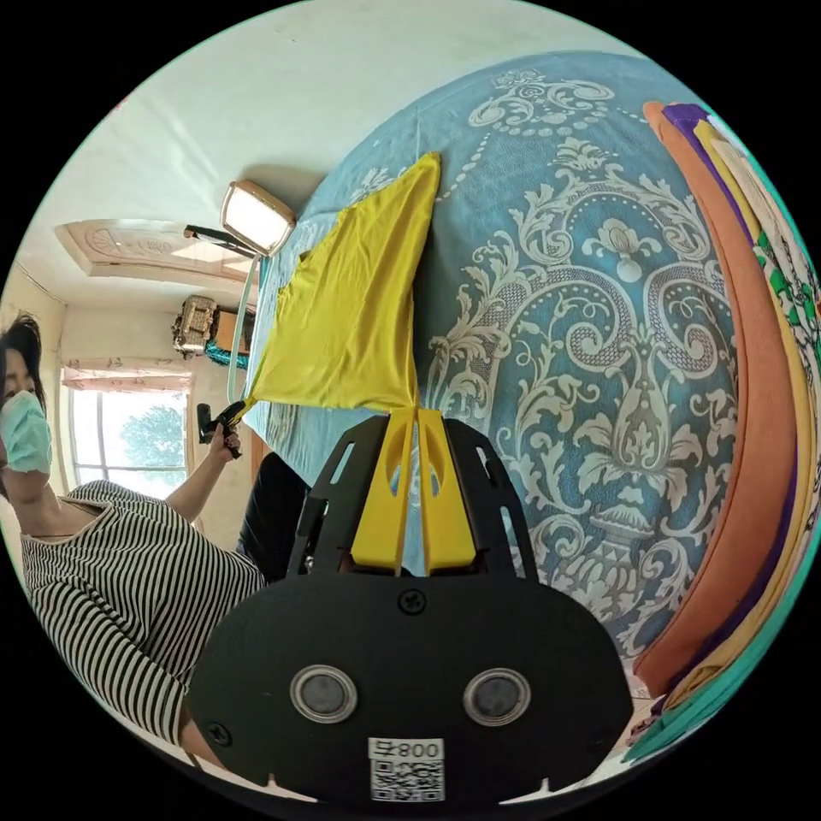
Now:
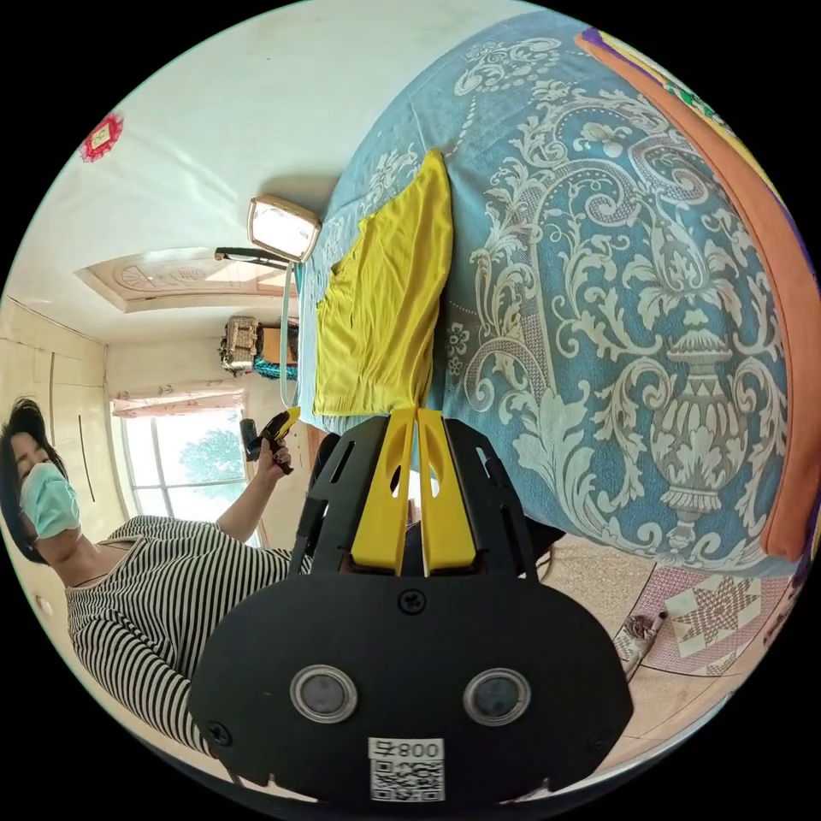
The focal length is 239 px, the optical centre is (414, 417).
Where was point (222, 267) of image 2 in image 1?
[190, 244]
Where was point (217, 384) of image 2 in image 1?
[166, 364]
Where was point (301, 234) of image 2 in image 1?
[273, 228]
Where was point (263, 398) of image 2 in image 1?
[210, 384]
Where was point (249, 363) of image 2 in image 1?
[200, 347]
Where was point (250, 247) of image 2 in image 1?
[220, 230]
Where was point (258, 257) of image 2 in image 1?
[227, 242]
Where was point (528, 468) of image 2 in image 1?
hidden
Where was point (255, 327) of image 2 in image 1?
[212, 310]
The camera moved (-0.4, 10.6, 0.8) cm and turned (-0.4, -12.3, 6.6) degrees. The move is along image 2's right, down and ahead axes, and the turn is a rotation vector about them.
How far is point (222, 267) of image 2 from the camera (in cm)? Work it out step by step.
Same point in image 1: (190, 244)
Lens distortion: too large to triangulate
Depth ≈ 139.3 cm
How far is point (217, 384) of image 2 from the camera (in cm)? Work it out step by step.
Same point in image 1: (166, 364)
Lens distortion: too large to triangulate
Depth ≈ 285.4 cm
